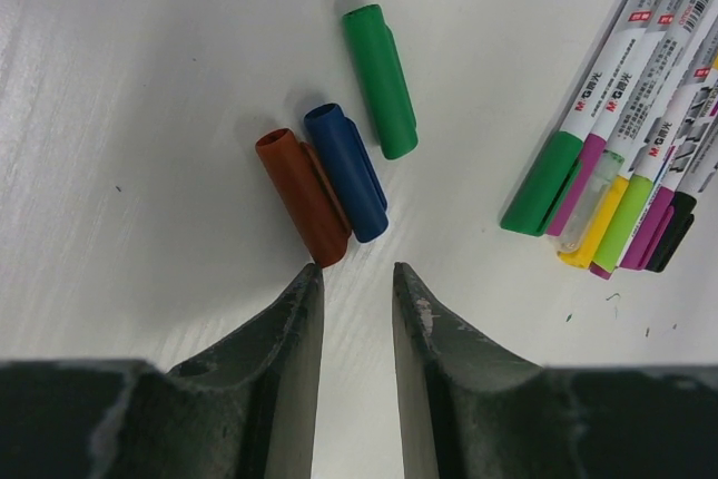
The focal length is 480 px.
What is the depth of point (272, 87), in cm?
12.9
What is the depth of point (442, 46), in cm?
14.9
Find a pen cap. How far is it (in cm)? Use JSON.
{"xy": [331, 128], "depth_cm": 13.1}
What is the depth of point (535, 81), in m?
0.170
